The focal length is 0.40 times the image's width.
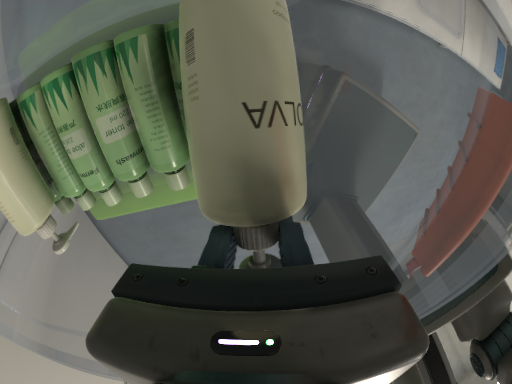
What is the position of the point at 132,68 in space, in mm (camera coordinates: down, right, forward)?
(-95, -95, 115)

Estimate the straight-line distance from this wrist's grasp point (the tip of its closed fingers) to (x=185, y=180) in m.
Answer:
0.10

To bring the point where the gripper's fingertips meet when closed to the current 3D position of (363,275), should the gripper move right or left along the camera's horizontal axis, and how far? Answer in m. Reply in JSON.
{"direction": "right", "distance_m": 0.038}

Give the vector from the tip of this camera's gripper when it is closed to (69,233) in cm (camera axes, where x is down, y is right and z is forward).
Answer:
(3.3, -23.7, 1.4)

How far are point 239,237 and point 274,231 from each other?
22 millimetres

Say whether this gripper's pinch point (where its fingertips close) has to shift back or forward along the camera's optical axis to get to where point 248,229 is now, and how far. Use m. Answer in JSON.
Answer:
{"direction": "back", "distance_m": 0.046}

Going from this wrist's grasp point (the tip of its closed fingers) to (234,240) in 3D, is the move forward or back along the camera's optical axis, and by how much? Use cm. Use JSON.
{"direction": "back", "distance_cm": 3.3}

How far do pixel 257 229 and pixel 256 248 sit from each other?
0.044 ft

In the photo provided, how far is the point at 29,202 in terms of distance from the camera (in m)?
0.11

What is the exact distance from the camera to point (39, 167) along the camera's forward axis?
13.8 centimetres

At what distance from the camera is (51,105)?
0.342 ft

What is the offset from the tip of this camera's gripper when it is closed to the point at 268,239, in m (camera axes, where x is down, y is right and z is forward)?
(0.009, 0.006, -0.043)

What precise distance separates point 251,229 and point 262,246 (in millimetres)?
13

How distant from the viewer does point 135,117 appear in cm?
14.6

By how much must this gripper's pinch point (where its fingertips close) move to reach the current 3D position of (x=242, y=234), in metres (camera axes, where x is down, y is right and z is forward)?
(0.005, -0.009, -0.044)

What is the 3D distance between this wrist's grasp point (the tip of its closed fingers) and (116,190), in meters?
0.17

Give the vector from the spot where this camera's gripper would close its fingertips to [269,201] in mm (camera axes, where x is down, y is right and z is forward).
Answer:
(-15, 5, -70)

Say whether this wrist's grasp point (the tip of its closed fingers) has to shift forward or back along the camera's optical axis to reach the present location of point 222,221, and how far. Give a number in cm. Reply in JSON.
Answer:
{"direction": "back", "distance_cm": 6.4}

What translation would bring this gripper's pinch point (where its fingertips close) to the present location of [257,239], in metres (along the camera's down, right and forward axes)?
(0.008, 0.000, -0.045)

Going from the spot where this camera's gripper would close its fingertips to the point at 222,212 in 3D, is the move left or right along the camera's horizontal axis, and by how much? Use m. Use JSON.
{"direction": "left", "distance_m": 0.017}
